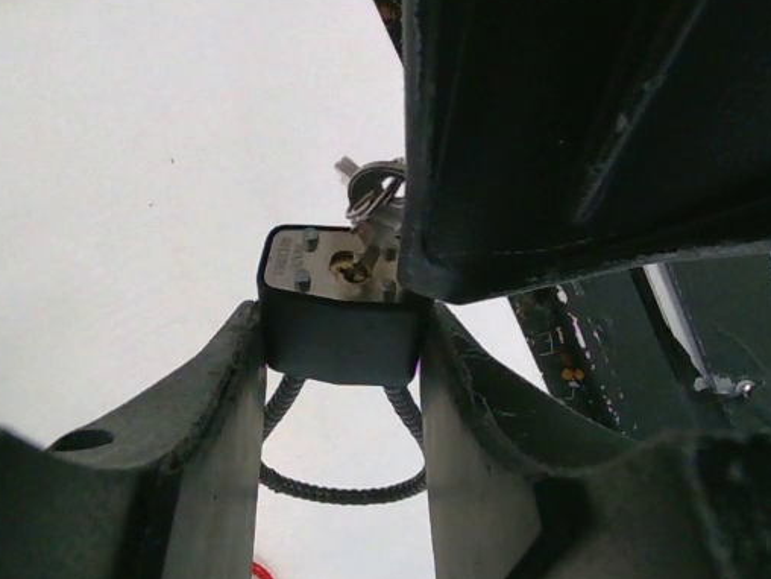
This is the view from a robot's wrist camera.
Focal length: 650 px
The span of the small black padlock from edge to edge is 33 millimeters.
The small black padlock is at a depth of 127 millimeters.
